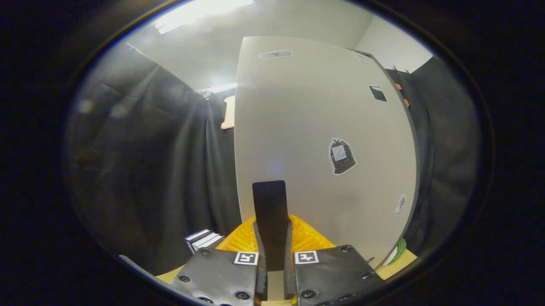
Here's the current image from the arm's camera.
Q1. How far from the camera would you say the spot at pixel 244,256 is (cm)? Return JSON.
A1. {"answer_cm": 6.2}

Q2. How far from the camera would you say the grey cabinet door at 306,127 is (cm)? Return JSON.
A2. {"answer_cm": 16.8}

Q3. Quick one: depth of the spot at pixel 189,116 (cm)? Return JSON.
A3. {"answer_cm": 31.8}

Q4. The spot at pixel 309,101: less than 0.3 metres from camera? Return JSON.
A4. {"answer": true}

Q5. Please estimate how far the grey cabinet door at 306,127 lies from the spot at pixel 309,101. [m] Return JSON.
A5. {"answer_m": 0.044}

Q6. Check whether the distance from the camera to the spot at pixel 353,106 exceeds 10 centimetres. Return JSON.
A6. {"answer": true}

